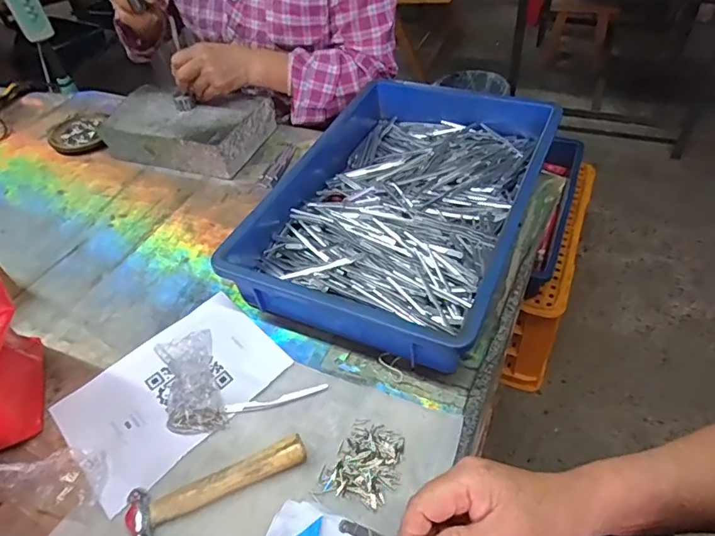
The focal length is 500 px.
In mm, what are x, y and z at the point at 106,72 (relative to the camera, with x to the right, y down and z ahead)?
(-953, -745, 1917)

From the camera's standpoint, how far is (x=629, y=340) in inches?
43.07

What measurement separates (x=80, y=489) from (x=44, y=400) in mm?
118

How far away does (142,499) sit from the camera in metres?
0.431

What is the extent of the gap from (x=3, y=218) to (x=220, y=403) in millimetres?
475

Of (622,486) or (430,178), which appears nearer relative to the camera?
(622,486)

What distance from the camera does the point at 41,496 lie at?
44.1cm

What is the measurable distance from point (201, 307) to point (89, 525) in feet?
0.765

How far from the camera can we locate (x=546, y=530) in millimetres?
281

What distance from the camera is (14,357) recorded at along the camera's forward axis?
1.620ft

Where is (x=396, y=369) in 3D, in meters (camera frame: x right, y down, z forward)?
(0.039, 0.102, 0.506)

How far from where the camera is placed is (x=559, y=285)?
3.022 feet

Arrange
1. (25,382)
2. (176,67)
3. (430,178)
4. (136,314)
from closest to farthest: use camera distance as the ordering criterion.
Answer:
(25,382)
(136,314)
(430,178)
(176,67)

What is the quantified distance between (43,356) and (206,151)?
1.122 feet

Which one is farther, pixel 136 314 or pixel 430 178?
pixel 430 178

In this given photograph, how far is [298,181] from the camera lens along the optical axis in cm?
68.1

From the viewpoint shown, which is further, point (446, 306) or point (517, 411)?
point (517, 411)

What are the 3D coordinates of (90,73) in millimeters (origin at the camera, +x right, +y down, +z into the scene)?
(-1012, -737, 1915)

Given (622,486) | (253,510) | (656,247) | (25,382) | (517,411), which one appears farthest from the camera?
(656,247)

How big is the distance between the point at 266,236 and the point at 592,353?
0.804 meters

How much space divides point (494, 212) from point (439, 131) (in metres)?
0.196

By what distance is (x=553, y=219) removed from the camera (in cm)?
99.3

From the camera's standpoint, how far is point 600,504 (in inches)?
11.44
